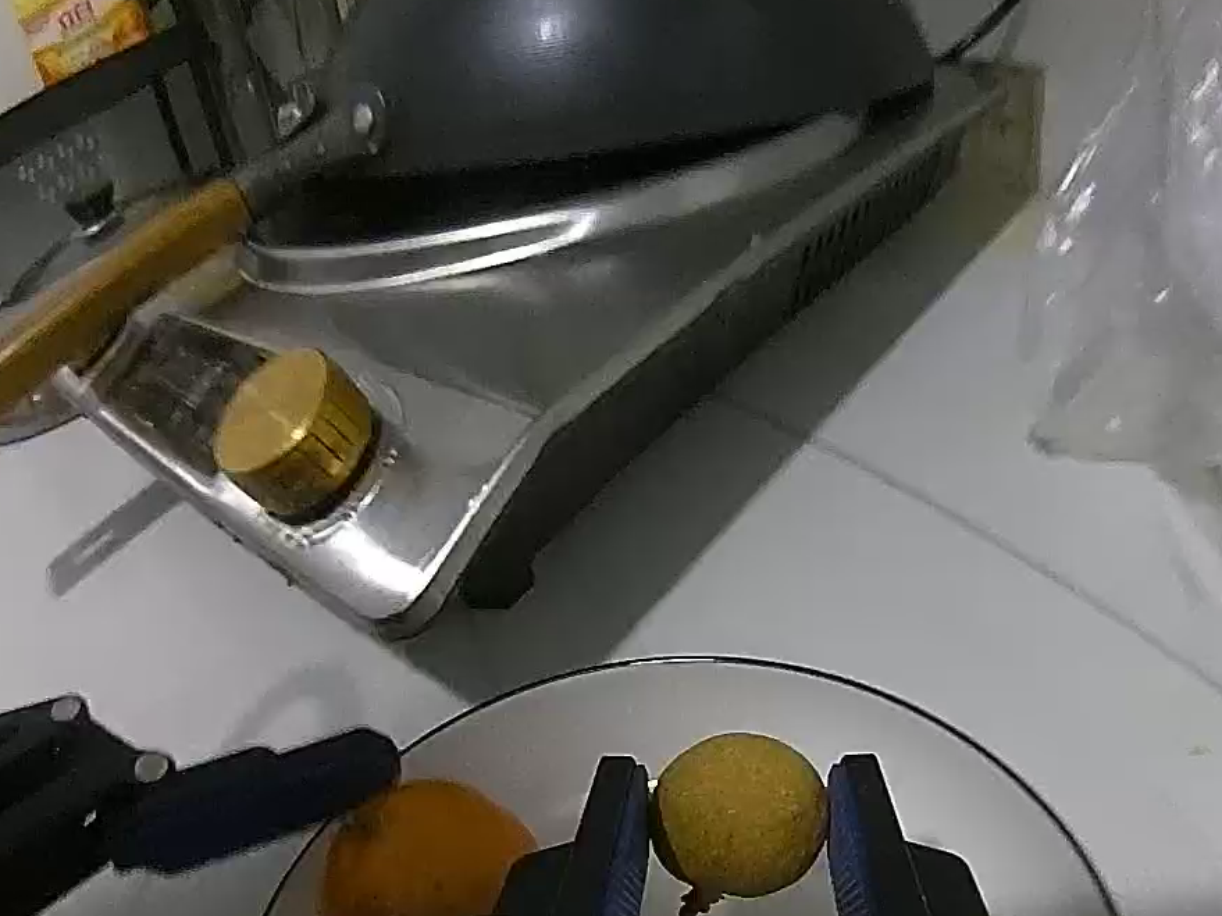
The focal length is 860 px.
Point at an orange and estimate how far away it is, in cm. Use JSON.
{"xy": [417, 859], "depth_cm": 13.4}
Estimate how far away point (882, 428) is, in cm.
29.6
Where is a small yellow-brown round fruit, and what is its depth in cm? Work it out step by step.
Position in the image: (734, 802)
Edges: (716, 737), (761, 895)
Apparent size = sqrt((761 - 716)^2 + (895 - 737)^2) = 164 px
Actual size ≈ 2.3 cm
Distance = focal length * actual size / apparent size = 860 * 2.3 / 164 = 12.1 cm
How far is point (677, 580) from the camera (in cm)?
25.5
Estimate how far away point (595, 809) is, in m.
0.10
